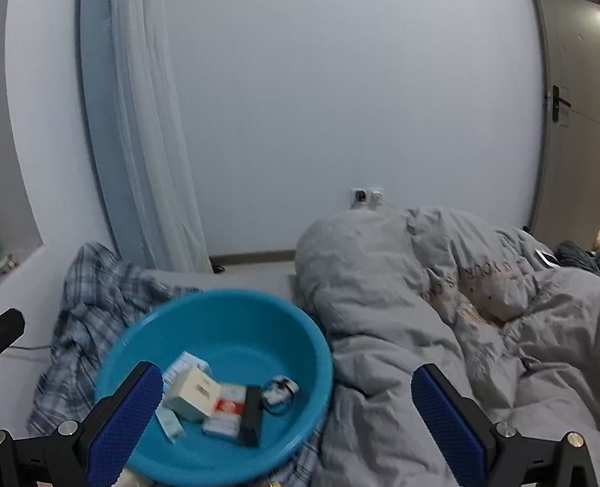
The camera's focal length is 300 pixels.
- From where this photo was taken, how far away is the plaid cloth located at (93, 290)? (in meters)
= 0.515
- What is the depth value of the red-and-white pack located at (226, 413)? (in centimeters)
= 36.4
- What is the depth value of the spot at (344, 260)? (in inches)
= 19.2
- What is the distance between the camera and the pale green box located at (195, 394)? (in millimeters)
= 353
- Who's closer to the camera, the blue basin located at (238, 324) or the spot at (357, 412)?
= spot at (357, 412)
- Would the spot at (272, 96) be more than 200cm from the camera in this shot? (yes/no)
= no
